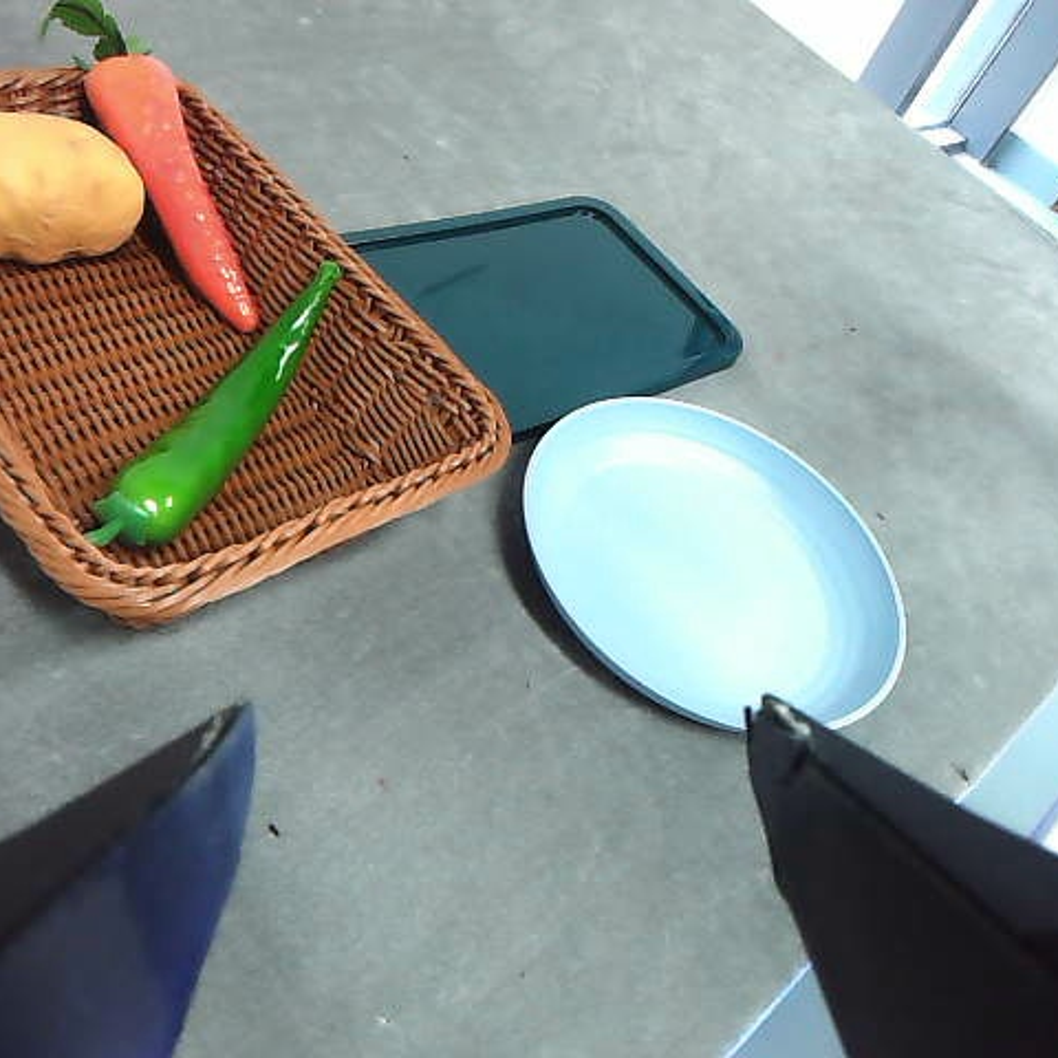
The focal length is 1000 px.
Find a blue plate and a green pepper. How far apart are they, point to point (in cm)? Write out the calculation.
Blue plate: at (710, 556), depth ≈ 50.8 cm
Green pepper: at (217, 419), depth ≈ 39.9 cm
Gap in the image plane ≈ 22.7 cm
Depth gap = 50.8 - 39.9 = 10.9 cm
Total distance = √(gap in the image plane² + depth gap²) = √(22.7² + 10.9²) = 25.2 cm
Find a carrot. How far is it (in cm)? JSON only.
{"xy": [170, 153], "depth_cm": 46.3}
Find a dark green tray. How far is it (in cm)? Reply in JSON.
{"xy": [543, 296], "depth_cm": 59.6}
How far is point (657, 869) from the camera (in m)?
0.39
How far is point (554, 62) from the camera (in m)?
0.81
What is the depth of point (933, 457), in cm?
63.7
